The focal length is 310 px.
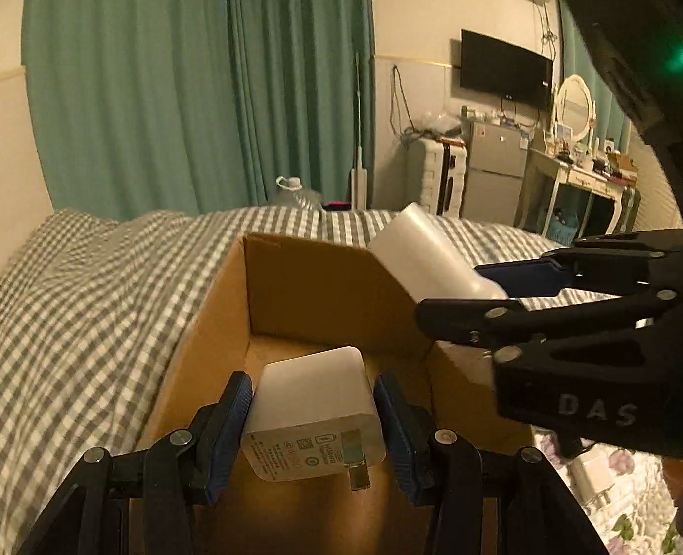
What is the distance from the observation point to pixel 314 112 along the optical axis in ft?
6.040

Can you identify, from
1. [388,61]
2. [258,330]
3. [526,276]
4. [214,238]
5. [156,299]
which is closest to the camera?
[526,276]

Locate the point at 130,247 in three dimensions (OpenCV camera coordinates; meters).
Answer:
(-0.317, -0.053, 0.380)

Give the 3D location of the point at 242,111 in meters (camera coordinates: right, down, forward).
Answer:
(-0.641, -1.156, 1.779)

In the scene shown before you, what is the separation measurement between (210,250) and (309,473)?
0.345 meters

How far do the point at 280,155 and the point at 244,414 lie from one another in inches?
85.84

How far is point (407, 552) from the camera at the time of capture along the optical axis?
0.455 feet

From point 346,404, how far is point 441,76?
215.6 cm

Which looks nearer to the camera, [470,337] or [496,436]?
[470,337]

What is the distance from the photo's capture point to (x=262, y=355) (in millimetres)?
261

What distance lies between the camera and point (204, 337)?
0.160 meters

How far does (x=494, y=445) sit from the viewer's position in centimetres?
14.5

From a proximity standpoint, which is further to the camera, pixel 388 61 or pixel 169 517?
pixel 388 61

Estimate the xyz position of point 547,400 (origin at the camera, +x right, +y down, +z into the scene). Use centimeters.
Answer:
(4.5, 2.5, 5.1)

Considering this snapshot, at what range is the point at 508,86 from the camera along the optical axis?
152.3 cm

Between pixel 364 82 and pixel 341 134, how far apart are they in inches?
16.25

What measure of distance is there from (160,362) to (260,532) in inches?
6.70

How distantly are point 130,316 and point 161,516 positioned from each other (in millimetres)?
320

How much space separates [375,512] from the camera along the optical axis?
0.544 feet

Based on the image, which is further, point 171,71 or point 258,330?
point 171,71

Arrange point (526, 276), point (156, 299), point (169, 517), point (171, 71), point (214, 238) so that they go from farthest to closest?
1. point (171, 71)
2. point (214, 238)
3. point (156, 299)
4. point (526, 276)
5. point (169, 517)

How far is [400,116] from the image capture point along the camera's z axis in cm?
180.8

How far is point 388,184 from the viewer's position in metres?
2.092
